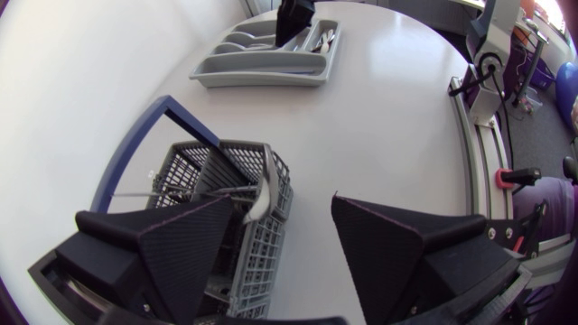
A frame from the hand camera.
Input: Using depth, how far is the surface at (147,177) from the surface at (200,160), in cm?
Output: roughly 25cm
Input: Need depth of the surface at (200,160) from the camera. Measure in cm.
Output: roughly 27cm
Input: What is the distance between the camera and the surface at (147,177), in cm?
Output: roughly 41cm
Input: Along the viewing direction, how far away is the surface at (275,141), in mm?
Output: roughly 356mm
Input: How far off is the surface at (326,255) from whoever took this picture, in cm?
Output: roughly 23cm
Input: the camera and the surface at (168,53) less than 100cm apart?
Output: yes
